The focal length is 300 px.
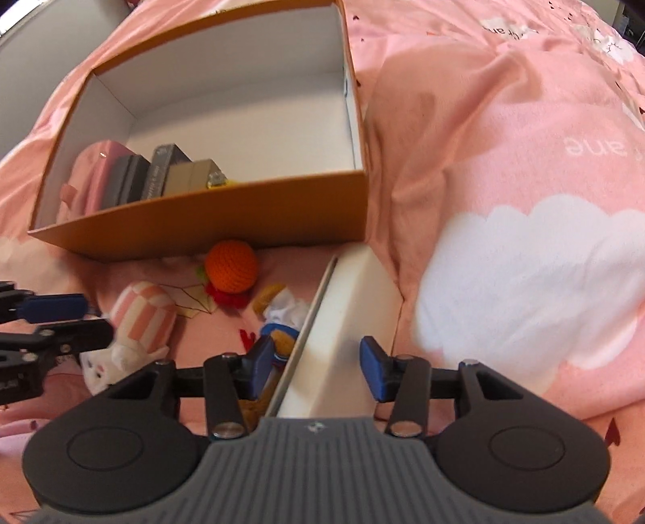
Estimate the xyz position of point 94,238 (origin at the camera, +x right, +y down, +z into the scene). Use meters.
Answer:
(-0.189, -0.028, 0.202)

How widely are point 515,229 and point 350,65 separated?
15.3 cm

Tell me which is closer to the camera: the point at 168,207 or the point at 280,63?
the point at 168,207

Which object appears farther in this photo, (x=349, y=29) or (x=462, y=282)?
(x=349, y=29)

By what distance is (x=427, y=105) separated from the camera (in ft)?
0.665

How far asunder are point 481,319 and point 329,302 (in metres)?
0.083

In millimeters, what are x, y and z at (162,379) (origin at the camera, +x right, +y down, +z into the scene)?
(-44, 30, 73)

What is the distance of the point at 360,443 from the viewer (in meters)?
0.052

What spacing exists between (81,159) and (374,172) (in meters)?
0.294

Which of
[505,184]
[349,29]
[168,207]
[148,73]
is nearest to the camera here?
[505,184]

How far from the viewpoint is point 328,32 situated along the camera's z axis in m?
0.236

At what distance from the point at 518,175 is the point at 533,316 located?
0.082 m

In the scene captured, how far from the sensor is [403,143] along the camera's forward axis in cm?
21.9

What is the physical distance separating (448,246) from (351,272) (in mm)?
60

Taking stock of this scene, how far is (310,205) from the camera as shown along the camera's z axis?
0.596 feet

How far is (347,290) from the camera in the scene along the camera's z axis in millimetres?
170

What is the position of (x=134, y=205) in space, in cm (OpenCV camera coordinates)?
(-11.5, -4.1, 15.9)

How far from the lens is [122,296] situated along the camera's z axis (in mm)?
201

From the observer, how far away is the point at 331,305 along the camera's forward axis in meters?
0.164

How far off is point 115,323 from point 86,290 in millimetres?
93

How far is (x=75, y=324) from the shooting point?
13.0 centimetres

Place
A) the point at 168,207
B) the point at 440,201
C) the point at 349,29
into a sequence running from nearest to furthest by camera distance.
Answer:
1. the point at 168,207
2. the point at 440,201
3. the point at 349,29

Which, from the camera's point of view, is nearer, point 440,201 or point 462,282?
point 462,282
